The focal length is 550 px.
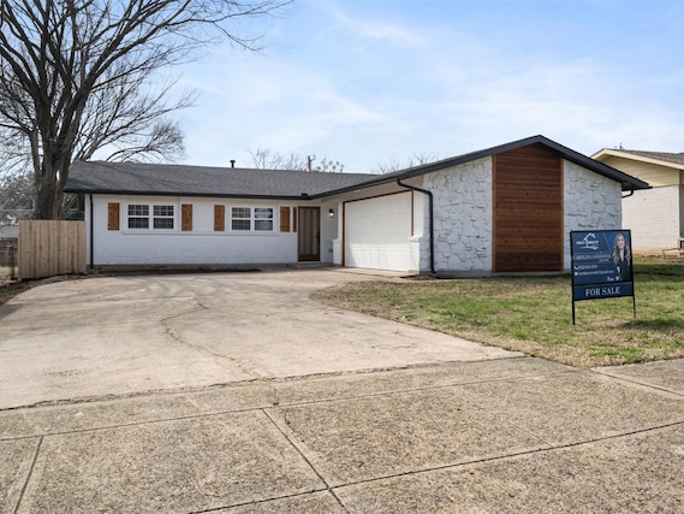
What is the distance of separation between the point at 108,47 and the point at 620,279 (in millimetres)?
18973

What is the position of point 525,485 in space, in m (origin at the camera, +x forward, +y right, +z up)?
(2.81, 0.94, -1.17)

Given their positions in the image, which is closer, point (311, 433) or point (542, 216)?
point (311, 433)

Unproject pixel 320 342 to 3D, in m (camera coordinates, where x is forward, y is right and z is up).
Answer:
(6.52, -0.26, -1.02)

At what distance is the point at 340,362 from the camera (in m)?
5.46

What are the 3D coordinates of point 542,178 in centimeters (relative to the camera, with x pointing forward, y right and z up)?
(1756, 643, 250)

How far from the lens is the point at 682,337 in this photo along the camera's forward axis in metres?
6.69

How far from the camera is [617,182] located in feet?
60.8

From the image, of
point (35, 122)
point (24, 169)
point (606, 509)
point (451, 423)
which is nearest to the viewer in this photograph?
point (606, 509)

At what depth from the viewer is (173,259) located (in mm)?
21066

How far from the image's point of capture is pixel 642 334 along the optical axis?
6872mm

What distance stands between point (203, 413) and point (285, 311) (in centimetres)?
535

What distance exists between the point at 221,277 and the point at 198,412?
12.9 meters

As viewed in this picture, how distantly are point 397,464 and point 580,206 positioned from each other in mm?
17171

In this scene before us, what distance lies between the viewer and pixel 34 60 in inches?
760

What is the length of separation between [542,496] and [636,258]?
78.0 feet

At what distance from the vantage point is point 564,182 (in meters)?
17.9

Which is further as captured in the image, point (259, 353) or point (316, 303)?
point (316, 303)

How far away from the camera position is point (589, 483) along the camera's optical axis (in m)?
2.84

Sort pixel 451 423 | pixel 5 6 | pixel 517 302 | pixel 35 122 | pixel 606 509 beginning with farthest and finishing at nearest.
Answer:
1. pixel 35 122
2. pixel 5 6
3. pixel 517 302
4. pixel 451 423
5. pixel 606 509

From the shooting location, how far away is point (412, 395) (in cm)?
434

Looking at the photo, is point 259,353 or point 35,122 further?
point 35,122

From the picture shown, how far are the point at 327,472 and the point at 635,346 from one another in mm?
4704
